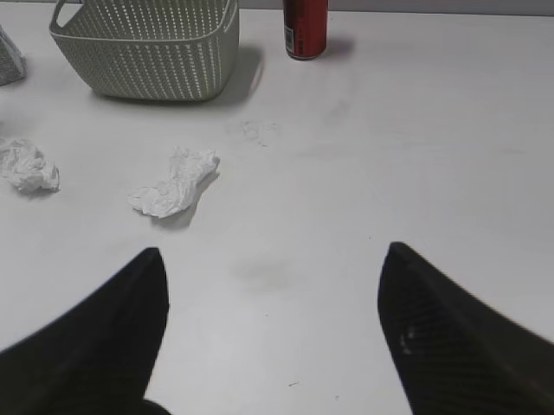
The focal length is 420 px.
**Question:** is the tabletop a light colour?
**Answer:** yes, the tabletop is white or very light.

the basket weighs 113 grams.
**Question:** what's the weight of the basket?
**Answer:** 113 grams

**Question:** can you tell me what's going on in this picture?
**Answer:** a gripper's two dark fingers are over a white table with some crumpled tissues, a grey-green woven-looking basket and a red cylinder near the far edge.

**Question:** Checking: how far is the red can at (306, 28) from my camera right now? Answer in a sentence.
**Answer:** The distance between the lens and the red can at (306, 28) is 52.2 cm.

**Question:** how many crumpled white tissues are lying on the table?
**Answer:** there are two crumpled white tissues on the table.

